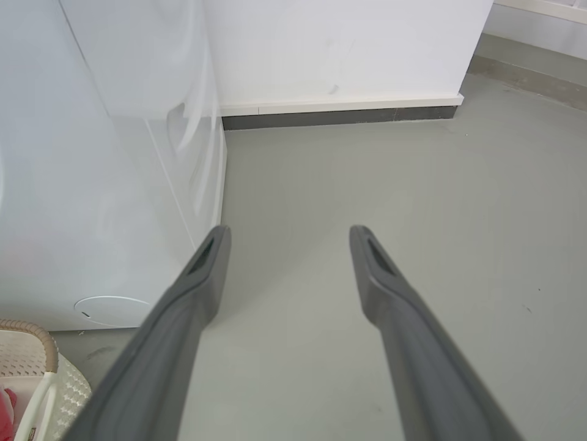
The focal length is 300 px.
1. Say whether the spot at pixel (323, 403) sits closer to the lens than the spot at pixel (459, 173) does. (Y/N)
Y
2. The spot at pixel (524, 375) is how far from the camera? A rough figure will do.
18in
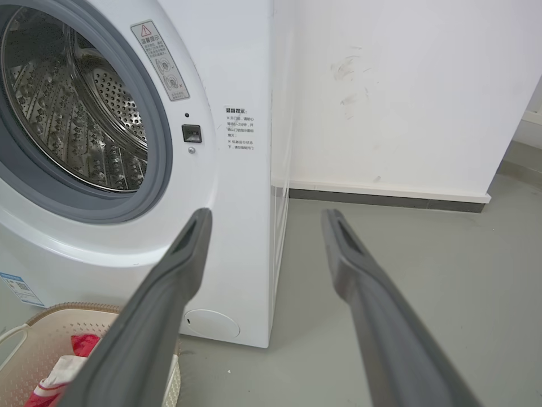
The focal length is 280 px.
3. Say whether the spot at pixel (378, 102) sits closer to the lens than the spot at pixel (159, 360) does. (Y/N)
N
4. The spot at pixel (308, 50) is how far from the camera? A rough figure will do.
31in
